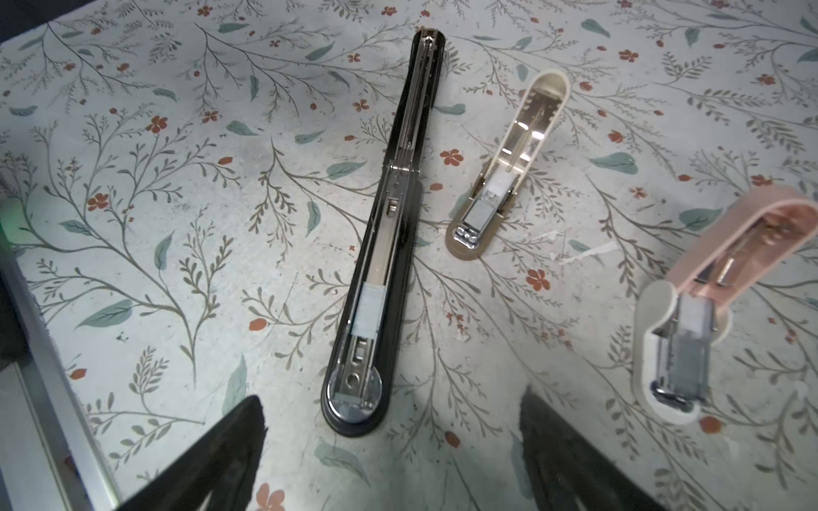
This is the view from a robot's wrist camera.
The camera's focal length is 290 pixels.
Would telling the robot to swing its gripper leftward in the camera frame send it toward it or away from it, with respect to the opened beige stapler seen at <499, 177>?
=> Away from it.
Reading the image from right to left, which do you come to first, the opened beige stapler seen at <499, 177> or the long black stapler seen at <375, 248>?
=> The opened beige stapler.
